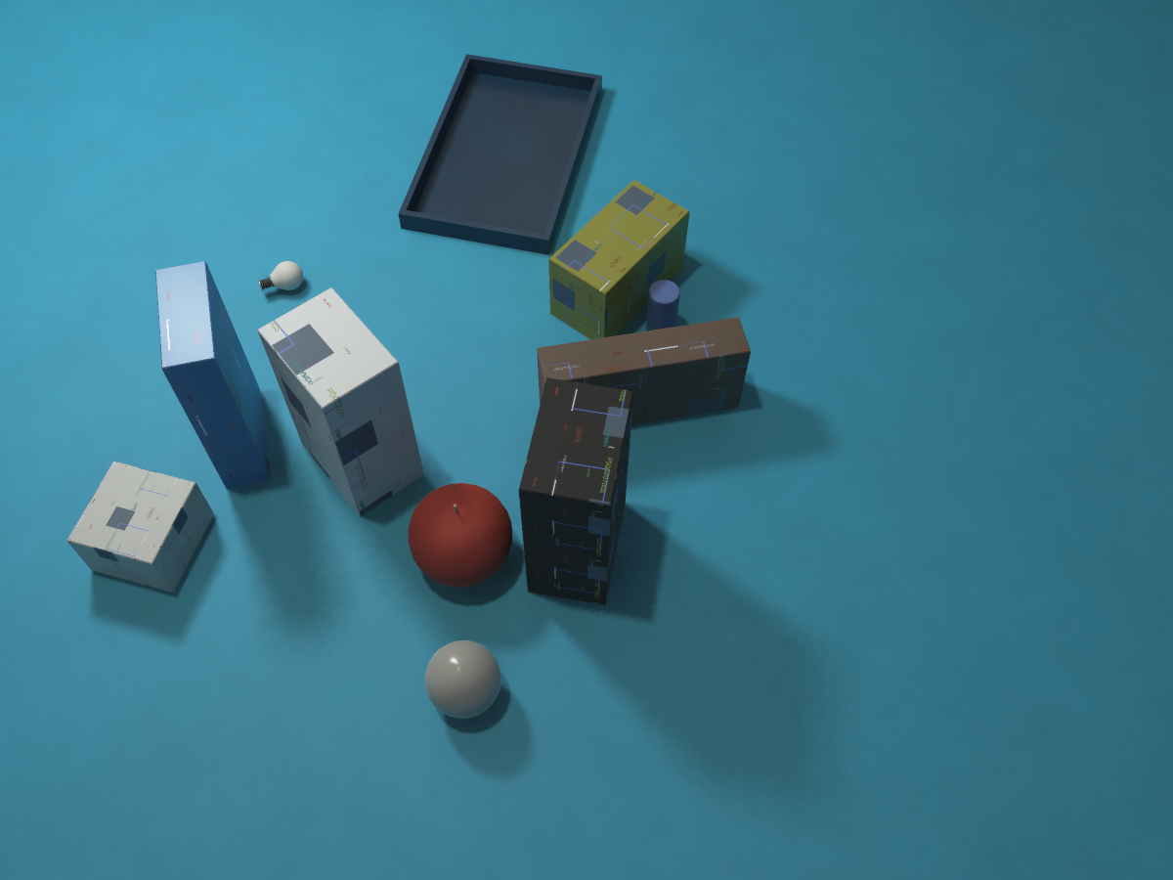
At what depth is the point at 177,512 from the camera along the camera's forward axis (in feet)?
2.883

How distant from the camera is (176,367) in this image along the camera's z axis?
0.805m

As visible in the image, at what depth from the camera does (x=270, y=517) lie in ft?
3.078

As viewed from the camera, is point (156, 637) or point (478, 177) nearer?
point (156, 637)

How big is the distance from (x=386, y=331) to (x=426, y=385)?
0.073 m

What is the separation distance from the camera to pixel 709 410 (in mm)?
993

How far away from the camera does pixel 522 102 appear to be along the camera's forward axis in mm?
1203

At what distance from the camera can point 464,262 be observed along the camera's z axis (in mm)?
1087

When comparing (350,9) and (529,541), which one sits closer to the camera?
(529,541)

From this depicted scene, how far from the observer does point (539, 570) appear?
34.06 inches

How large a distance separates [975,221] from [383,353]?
0.632m

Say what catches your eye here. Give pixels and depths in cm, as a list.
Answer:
- box (659,368): 92.2 cm

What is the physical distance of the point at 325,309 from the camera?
0.846 m

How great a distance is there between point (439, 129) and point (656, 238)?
0.297 m

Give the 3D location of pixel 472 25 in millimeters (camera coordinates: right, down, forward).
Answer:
(-129, -470, 1273)

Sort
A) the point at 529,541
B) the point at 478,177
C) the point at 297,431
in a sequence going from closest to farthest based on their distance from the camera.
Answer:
1. the point at 529,541
2. the point at 297,431
3. the point at 478,177

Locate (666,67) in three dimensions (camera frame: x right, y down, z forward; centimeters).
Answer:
(8.8, -41.0, 123.8)

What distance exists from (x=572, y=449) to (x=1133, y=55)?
2.939ft
